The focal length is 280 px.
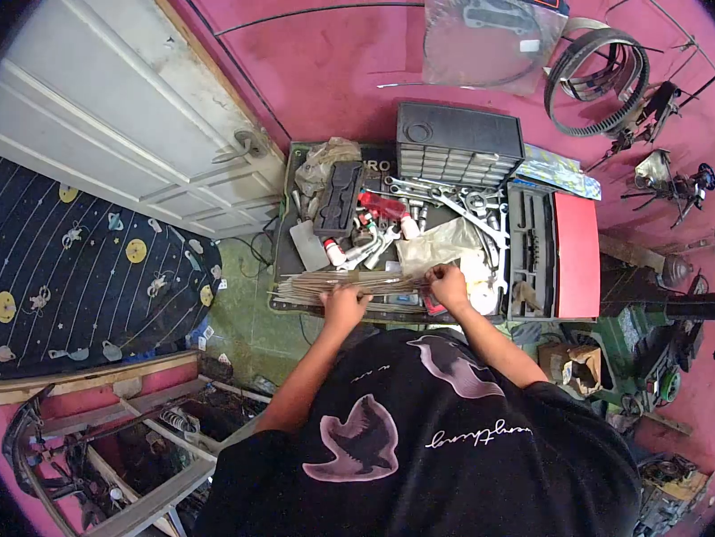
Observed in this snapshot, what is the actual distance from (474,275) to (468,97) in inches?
18.37

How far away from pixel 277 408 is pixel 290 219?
0.510 meters

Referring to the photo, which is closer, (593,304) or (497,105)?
(497,105)

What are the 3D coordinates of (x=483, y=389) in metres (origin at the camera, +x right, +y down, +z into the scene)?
(0.163, 0.158, 0.308)

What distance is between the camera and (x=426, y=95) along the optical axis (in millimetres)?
557

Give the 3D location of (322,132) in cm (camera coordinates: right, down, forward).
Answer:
(-11.2, -42.4, 78.2)

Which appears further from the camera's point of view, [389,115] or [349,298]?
[389,115]

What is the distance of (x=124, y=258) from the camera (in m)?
1.072

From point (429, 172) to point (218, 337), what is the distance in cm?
156.9

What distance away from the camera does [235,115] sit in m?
0.549

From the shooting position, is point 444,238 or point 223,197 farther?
point 223,197

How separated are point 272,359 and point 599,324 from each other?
1.779 meters

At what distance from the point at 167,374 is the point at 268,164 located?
1.298 metres

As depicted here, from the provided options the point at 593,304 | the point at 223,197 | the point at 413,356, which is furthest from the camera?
the point at 223,197

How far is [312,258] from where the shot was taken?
28.75 inches

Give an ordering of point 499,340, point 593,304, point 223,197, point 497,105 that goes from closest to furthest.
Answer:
point 499,340 < point 497,105 < point 593,304 < point 223,197

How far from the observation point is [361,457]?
0.711ft

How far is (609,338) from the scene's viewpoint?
0.847 metres

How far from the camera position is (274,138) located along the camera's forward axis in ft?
2.429

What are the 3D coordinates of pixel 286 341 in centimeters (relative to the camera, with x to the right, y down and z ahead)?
(-42.2, 42.9, 155.5)

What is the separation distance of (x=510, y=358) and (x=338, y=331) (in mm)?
331

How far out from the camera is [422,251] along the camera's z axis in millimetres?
696

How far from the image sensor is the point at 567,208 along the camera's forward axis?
0.640 m
